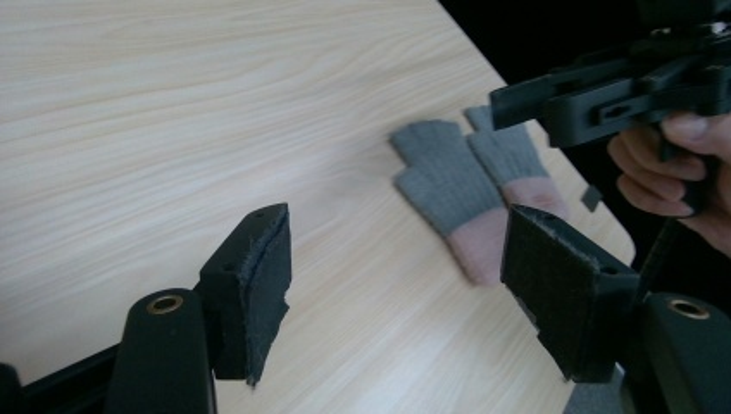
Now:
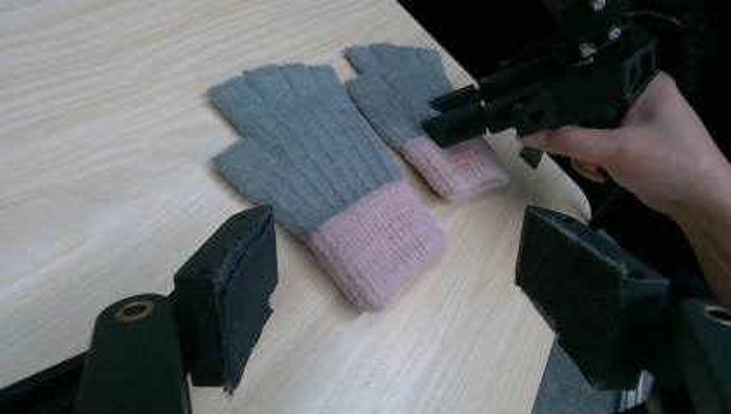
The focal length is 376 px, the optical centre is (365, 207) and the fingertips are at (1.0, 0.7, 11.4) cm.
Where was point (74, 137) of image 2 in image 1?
[324, 155]
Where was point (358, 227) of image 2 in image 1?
[478, 232]
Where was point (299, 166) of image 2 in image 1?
[442, 189]
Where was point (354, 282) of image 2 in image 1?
[476, 265]
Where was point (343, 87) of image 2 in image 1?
[465, 138]
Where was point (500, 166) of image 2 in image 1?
[565, 210]
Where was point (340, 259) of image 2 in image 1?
[468, 251]
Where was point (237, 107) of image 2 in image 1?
[406, 146]
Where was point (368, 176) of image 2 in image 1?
[482, 201]
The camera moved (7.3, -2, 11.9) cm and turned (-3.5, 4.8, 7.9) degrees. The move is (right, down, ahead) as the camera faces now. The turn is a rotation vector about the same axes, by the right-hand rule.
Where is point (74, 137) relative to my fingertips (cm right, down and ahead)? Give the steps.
In image 1: (324, 155)
Lens distortion: small
With the camera's turn undone = (324, 155) rotated by (3.5, -4.8, -7.9) degrees = (283, 139)
Disparity in x = 283 - 74 = 209 px
Pixels from centre = 283 - 365 = -82 px
Depth = (focal length * move right - pixels from centre * move ahead) / disparity = (376 * 7.3 - (-82) * 11.9) / 209 = (2744.8 - (-975.8)) / 209 = 3720.6 / 209 = 17.8 cm
Right of the camera ~ -14.0 cm
Down from the camera ~ -3.4 cm
Offset = (right, down, depth) - fingertips = (-14.0, -3.4, 17.8) - (1.0, 0.7, 11.4) = (-15.0, -4.1, 6.4) cm
Between the fingers? no
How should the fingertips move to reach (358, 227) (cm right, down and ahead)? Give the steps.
In image 1: (478, 232)
Lens distortion: small
With the camera's turn undone = (478, 232) rotated by (3.5, -4.8, -7.9) degrees = (445, 195)
Disparity in x = 445 - 358 = 87 px
Pixels from centre = 445 - 365 = 80 px
Depth = (focal length * move right - pixels from centre * move ahead) / disparity = (376 * 7.3 - 80 * 11.9) / 87 = (2744.8 - 952) / 87 = 1792.8 / 87 = 20.6 cm
Right of the camera = (x - centre x) * depth / focal length = (358 - 365) * 20.6 / 376 = -0.4 cm
Down from the camera = (y - centre y) * depth / focal length = (227 - 207) * 20.6 / 376 = 1.1 cm
Offset = (right, down, depth) - fingertips = (-0.4, 1.1, 20.6) - (1.0, 0.7, 11.4) = (-1.4, 0.4, 9.2) cm
Between the fingers? no
